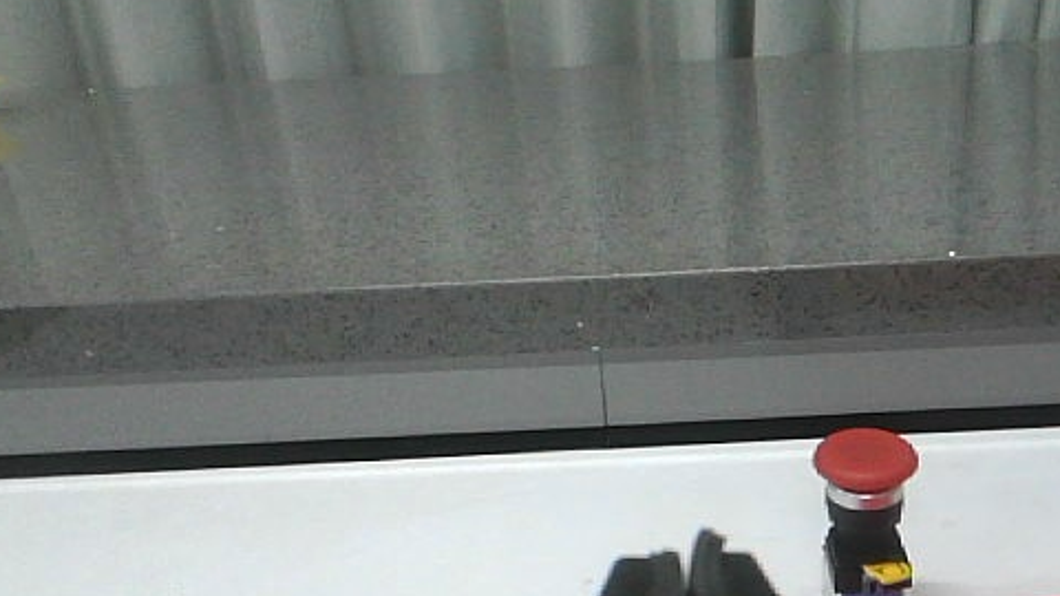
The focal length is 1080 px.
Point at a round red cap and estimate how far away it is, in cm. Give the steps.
Location: (860, 458)
Opposite edges: (813, 461), (917, 461)
Size in the image = 917 − 813 = 104 px
True size ≈ 3.7 cm
Depth = focal length × true size ÷ size in the image = 1080 × 3.7 ÷ 104 = 38.4 cm
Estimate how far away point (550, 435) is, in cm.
57.9
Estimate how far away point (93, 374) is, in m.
0.55
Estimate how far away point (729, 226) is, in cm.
59.0
